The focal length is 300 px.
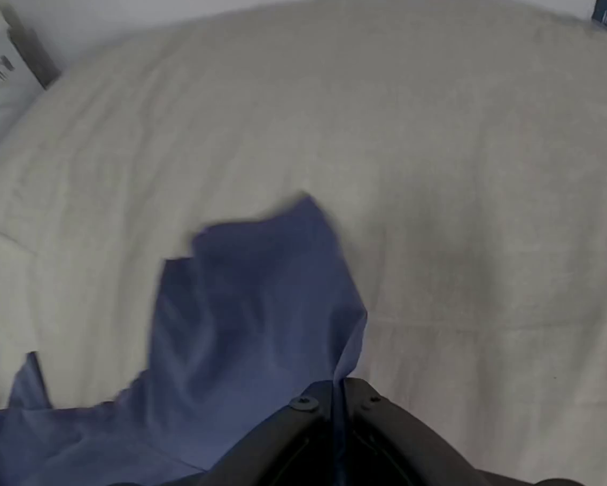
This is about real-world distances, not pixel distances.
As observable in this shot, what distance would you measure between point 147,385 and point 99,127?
43.8 centimetres

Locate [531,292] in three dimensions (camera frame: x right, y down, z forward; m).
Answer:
(0.160, 0.034, 0.171)

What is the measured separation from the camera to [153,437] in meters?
0.18

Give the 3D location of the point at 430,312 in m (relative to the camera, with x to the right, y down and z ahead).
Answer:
(0.083, 0.046, 0.185)

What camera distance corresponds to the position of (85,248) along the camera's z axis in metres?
0.29

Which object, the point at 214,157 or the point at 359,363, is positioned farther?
the point at 214,157

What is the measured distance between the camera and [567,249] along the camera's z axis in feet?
0.58

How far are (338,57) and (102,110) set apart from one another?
16.85 inches

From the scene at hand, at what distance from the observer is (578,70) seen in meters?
0.27

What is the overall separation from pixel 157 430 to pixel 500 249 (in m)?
0.29

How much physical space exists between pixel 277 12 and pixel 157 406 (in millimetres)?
691

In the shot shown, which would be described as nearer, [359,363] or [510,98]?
[359,363]

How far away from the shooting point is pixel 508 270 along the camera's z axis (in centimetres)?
18.3

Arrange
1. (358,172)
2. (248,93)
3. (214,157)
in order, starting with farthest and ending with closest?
(248,93)
(214,157)
(358,172)

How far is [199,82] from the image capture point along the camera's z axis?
40.5 cm

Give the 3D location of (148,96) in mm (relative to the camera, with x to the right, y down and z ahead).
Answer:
(-261, -239, 428)

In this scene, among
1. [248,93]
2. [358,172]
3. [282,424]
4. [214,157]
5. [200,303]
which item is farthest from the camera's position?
[248,93]

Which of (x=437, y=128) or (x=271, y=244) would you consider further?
(x=437, y=128)

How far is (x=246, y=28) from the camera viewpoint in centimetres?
50.1

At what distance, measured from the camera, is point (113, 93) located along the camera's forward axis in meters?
0.49

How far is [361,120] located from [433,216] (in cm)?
13.0

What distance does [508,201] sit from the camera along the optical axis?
207 millimetres

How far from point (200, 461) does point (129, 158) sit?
0.35 metres
